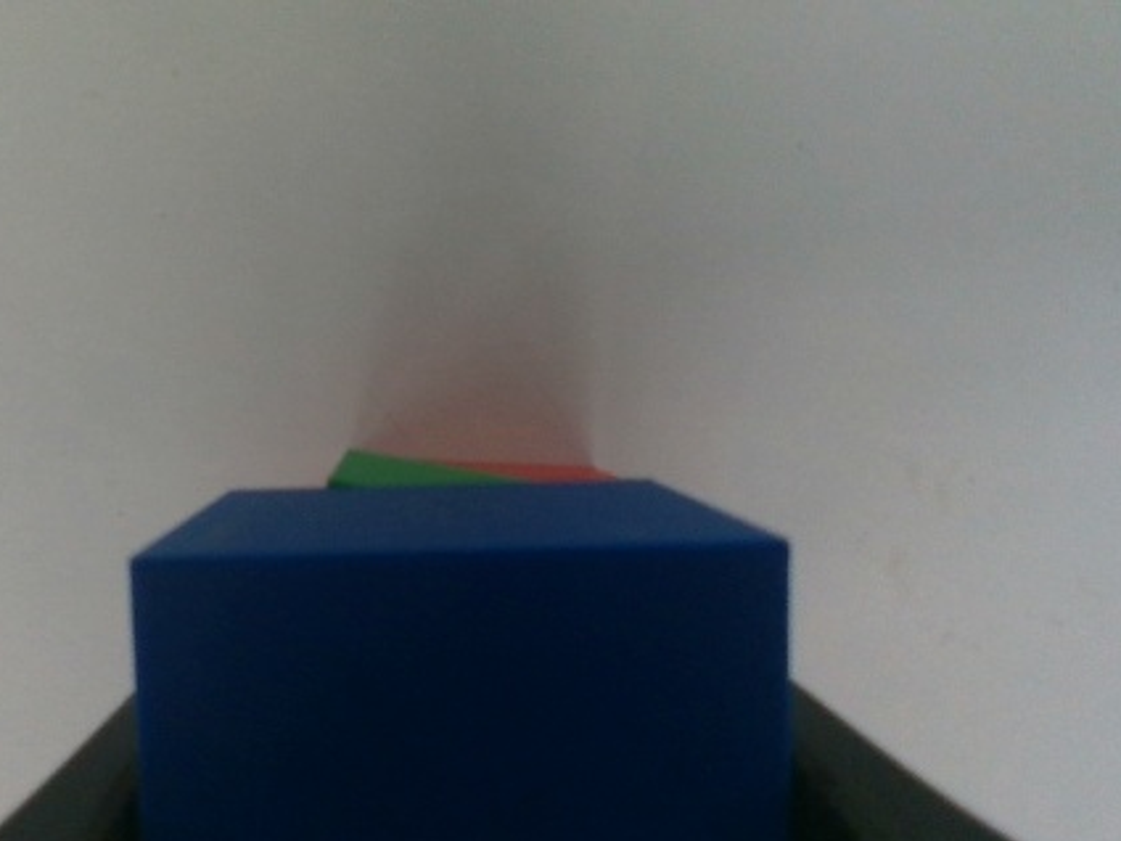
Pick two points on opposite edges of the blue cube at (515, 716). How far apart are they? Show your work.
True size: about 5.2 cm
Opposite edges: (138, 716), (786, 716)
Size in pixels = 786 - 138 = 648 px
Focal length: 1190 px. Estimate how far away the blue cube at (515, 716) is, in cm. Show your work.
Depth = focal length * true size / size in pixels = 1190 * 5.2 / 648 = 9.5 cm
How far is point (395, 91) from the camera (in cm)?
23.5
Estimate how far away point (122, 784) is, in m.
0.10
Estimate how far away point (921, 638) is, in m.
0.24
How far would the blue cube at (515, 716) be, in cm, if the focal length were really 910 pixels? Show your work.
Depth = focal length * true size / size in pixels = 910 * 5.2 / 648 = 7.3 cm
